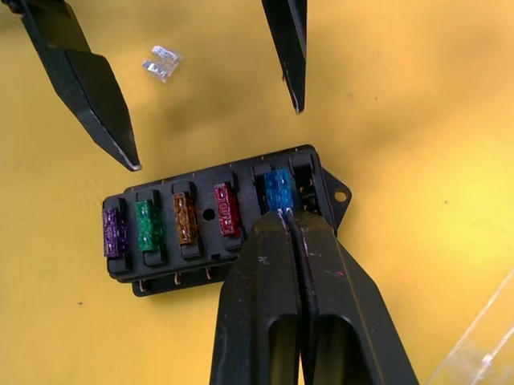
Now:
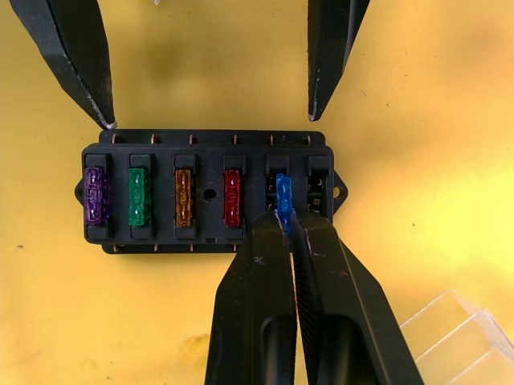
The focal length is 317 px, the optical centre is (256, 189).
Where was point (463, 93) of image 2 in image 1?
[448, 68]
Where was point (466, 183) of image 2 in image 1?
[486, 148]
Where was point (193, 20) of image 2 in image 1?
[194, 84]
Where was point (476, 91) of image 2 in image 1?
[462, 63]
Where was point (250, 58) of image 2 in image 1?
[244, 97]
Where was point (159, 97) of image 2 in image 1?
[177, 148]
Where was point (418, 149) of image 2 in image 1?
[420, 129]
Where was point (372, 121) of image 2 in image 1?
[365, 117]
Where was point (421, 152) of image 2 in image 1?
[425, 131]
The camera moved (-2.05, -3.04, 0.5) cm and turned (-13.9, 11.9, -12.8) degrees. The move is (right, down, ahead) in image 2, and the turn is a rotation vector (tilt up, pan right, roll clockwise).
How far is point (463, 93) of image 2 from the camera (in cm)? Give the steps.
Match in image 1: (448, 68)
Lens distortion: small
With the camera's turn undone = (448, 68) rotated by (13.9, -11.9, 12.8) degrees = (412, 30)
Shift in y = 30 − 93 = -63 px
Pixels from centre = 30 − 189 = -159 px
Depth = (focal length × move down − pixels from centre × move ahead) / shift = (317 × (-3.04) − (-159) × 0.5) / (-63) = (-963.68 − (-79.5)) / (-63) = -884.18 / (-63) = 14.0 cm
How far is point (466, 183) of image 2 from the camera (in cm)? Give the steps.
Match in image 1: (486, 148)
Lens distortion: small
With the camera's turn undone = (486, 148) rotated by (13.9, -11.9, 12.8) degrees = (416, 119)
Shift in y = 119 − 183 = -64 px
Pixels from centre = 119 − 189 = -70 px
Depth = (focal length × move down − pixels from centre × move ahead) / shift = (317 × (-3.04) − (-70) × 0.5) / (-64) = (-963.68 − (-35)) / (-64) = -928.68 / (-64) = 14.5 cm
